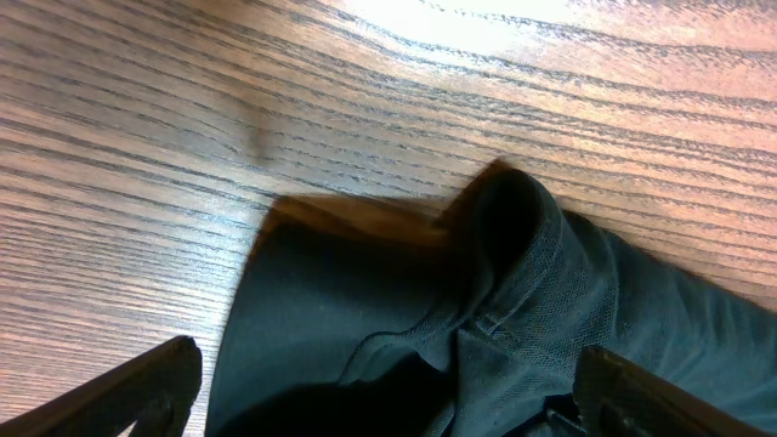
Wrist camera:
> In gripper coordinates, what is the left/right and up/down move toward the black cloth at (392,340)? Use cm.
0.1 to the right; 3.3 down
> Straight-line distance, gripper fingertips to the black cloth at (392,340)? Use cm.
5.4
